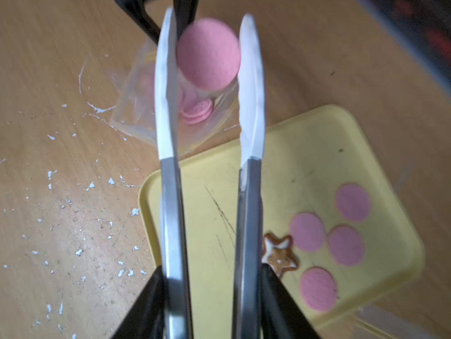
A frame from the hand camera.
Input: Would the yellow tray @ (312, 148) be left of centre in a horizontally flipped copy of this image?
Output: yes
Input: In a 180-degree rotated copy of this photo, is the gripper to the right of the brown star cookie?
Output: yes
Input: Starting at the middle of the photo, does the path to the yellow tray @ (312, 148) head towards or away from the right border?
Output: towards
